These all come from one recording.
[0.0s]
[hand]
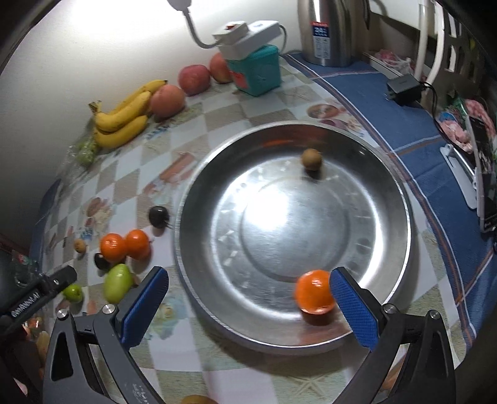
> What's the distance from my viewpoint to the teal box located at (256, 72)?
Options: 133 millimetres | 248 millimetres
248 millimetres
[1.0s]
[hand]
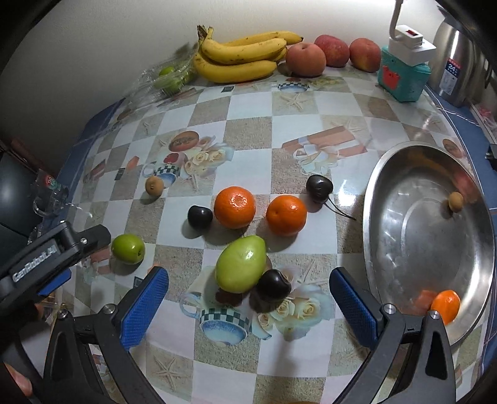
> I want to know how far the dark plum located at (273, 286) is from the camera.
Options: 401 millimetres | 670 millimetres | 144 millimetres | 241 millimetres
144 millimetres
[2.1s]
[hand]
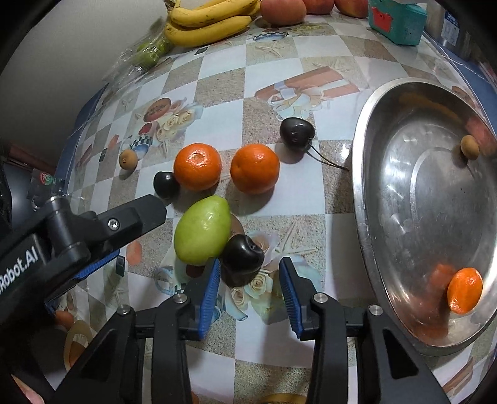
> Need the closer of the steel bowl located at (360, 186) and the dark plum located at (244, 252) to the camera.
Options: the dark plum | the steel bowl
the steel bowl
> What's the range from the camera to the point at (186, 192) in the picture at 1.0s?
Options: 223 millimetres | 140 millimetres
223 millimetres
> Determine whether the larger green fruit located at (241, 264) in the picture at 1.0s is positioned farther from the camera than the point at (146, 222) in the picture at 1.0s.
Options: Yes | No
No
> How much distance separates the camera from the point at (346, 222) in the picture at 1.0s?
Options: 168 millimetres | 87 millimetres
168 millimetres
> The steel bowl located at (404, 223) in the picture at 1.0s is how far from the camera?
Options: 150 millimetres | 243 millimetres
150 millimetres
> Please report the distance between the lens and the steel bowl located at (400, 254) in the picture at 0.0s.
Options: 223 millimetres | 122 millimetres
122 millimetres
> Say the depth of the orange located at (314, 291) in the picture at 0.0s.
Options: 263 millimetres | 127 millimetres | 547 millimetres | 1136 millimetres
127 millimetres
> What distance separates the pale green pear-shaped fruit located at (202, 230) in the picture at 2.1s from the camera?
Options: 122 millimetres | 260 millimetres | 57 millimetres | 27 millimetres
122 millimetres
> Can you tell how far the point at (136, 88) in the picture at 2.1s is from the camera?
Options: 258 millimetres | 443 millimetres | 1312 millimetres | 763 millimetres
258 millimetres
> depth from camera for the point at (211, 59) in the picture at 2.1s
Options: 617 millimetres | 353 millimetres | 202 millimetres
202 millimetres
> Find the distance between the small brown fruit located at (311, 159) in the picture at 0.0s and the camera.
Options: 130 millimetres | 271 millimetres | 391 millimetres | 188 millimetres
188 millimetres
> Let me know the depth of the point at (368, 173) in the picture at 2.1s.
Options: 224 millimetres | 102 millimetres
102 millimetres
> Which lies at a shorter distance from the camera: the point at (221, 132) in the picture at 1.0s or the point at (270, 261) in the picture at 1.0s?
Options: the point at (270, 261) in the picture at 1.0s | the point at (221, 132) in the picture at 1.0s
the point at (270, 261) in the picture at 1.0s
